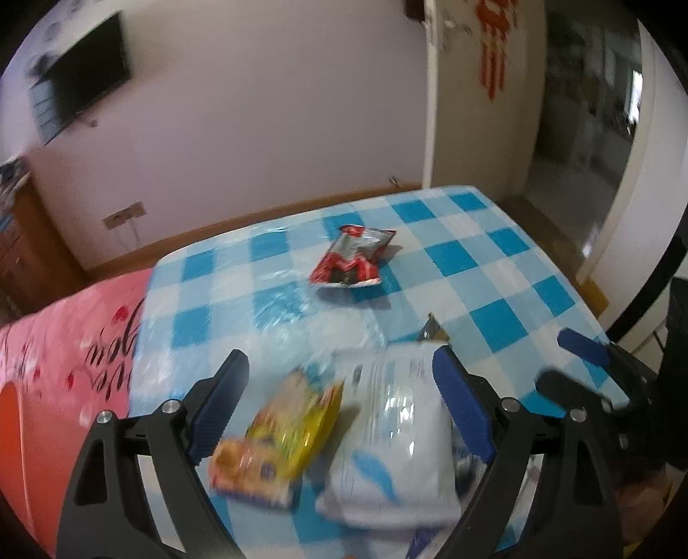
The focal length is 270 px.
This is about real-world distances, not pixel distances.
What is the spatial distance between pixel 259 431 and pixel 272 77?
1311mm

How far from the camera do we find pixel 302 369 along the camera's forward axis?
24.3 centimetres

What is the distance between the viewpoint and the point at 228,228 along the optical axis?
1434mm

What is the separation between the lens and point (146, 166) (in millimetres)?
1025

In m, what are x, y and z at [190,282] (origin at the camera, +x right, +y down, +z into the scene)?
(-0.213, 0.003, 0.332)

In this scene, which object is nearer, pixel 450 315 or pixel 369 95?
pixel 450 315

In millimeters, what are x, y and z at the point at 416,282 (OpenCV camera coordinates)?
(90, 2, 303)

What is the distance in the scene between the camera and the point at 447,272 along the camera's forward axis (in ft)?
1.013

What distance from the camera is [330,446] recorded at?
155 mm

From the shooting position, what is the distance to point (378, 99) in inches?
43.37

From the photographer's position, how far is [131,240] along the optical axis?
1.287 meters

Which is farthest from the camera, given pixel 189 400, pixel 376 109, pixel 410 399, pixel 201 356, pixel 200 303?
pixel 376 109

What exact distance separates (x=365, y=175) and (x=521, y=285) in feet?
4.242

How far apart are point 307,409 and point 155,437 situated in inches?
4.77

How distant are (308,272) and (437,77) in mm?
924

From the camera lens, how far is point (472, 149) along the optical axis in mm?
1033

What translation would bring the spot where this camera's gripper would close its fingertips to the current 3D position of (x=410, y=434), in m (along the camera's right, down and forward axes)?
(0.046, 0.065, 0.016)

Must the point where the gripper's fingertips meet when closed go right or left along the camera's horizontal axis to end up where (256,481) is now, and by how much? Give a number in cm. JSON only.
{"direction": "left", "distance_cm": 6.9}

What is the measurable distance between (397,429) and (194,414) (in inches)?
5.29

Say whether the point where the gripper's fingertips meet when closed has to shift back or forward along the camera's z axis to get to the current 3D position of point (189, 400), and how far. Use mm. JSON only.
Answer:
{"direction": "back", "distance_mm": 58}

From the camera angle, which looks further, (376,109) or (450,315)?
(376,109)

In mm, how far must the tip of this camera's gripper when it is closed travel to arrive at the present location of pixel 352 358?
85

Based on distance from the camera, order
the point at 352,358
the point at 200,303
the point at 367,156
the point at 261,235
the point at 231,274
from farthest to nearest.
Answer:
1. the point at 367,156
2. the point at 261,235
3. the point at 231,274
4. the point at 200,303
5. the point at 352,358

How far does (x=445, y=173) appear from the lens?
1054 mm

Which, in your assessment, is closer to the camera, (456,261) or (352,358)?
(352,358)

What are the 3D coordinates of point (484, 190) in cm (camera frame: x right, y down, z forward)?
(82.6, -52.0, 129.3)

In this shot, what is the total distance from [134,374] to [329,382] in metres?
0.245
